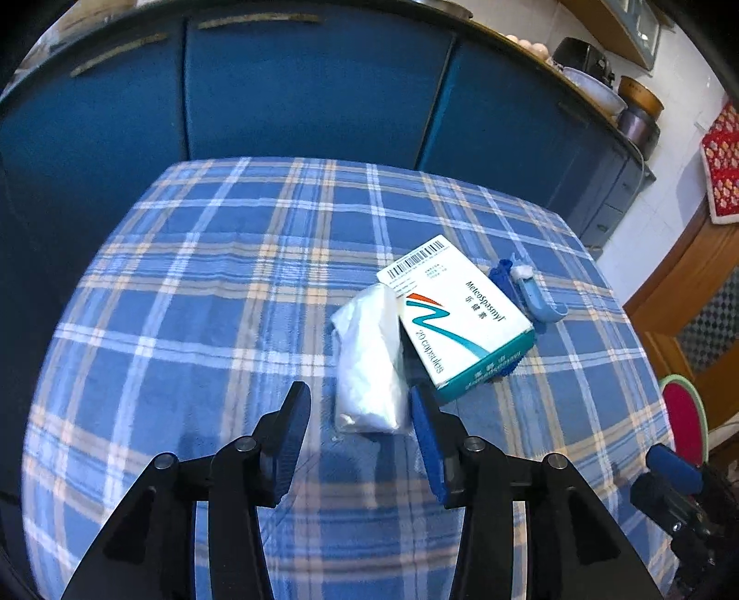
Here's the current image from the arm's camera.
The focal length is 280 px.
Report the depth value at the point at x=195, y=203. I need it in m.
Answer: 0.221
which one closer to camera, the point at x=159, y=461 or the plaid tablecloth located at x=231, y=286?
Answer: point at x=159, y=461
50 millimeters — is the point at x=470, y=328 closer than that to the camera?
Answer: no
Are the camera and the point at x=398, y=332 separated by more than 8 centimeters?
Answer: yes
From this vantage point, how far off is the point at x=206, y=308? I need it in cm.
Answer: 15.8
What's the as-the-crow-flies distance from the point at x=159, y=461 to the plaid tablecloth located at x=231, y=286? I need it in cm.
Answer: 12.9
